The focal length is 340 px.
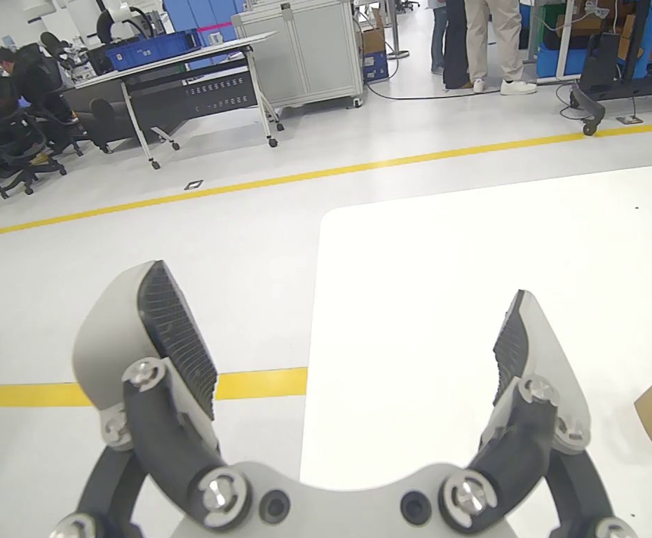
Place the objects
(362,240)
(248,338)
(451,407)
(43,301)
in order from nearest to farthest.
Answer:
(451,407) < (362,240) < (248,338) < (43,301)

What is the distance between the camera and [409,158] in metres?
2.15

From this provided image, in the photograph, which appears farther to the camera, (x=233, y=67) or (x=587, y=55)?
(x=233, y=67)

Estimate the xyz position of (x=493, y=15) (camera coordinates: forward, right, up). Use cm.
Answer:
(245.2, 128.8, 196.5)

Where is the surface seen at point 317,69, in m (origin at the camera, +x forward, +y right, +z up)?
(2.938, -0.078, 1.742)

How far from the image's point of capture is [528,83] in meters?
2.52

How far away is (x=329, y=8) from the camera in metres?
2.63

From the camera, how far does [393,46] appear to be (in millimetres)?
4371

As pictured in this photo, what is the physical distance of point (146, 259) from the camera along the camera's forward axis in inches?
75.67

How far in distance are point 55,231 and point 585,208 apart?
3059 mm

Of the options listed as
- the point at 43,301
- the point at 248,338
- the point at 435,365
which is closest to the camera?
the point at 435,365

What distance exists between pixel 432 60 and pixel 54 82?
13.006ft

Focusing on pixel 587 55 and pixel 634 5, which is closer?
pixel 587 55

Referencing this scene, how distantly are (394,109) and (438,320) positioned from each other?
2.88 metres

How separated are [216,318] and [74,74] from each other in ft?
10.93

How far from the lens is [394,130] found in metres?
2.51

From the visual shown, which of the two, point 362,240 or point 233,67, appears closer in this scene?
point 362,240

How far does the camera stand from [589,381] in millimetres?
259

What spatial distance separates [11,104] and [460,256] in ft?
14.28

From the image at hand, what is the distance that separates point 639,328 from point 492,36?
157.49 inches

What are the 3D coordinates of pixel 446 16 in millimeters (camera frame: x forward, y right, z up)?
(2915, 1087, 2287)

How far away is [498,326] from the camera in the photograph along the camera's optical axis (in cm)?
31.6

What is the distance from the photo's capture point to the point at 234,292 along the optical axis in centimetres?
155.8
